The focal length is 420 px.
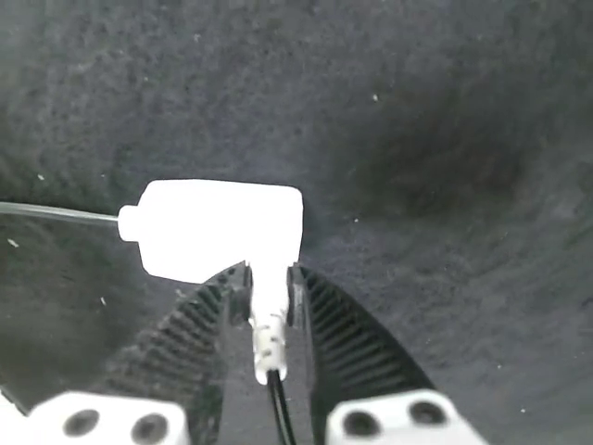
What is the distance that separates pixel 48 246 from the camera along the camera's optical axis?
151 millimetres

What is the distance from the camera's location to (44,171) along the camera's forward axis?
0.425ft

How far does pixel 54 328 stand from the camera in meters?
0.18

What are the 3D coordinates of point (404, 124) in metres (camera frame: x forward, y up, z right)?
(0.115, 0.025, 0.031)

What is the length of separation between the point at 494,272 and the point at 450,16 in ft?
0.30

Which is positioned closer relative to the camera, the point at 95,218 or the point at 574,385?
the point at 95,218

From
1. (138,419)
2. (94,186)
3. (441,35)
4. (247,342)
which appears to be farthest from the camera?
(247,342)

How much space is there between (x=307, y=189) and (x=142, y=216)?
50 mm

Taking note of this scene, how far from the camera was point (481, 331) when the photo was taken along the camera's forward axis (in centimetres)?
17.4

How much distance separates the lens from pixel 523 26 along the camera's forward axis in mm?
98

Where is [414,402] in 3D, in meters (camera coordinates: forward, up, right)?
(0.079, -0.035, 0.023)

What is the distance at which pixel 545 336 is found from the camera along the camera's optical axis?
0.17m

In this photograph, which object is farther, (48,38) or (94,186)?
(94,186)

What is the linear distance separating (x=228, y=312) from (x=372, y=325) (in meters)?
0.04

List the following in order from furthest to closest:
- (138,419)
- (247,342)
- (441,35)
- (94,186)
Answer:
1. (247,342)
2. (94,186)
3. (441,35)
4. (138,419)

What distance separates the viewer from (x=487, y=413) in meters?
0.22

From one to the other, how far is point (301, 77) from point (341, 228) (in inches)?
2.11

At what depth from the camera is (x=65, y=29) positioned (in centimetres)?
10.1

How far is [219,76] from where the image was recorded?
108 mm

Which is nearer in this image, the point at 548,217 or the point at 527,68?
the point at 527,68

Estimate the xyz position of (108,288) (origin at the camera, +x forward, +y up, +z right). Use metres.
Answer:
(0.165, -0.028, -0.071)

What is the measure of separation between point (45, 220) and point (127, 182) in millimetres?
36

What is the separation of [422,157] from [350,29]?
0.139 ft
